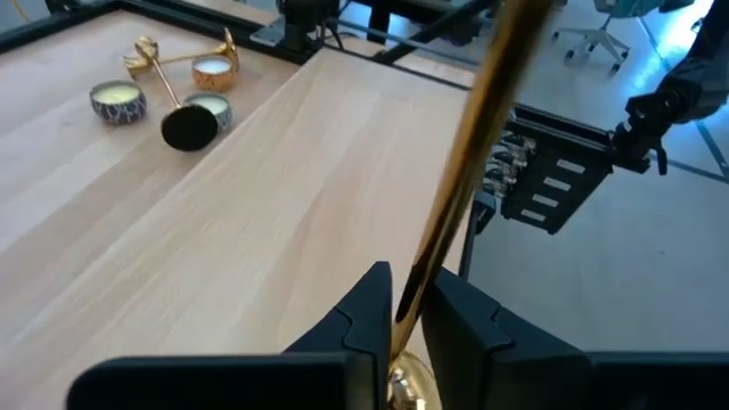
Does reaching the slim gold stem near (424, 268) with the camera take a longer move than reaching the round knob near (410, 385)?

No.

If a portrait-mode effect kept the foreground crisp and blurred the background, which of the round knob near (410, 385) or the slim gold stem near (424, 268) would end up sharper?

The slim gold stem.

If the photo is rotated 90 degrees clockwise, which ends up farther left: the round knob near (410, 385) or the slim gold stem near (424, 268)?

The round knob.

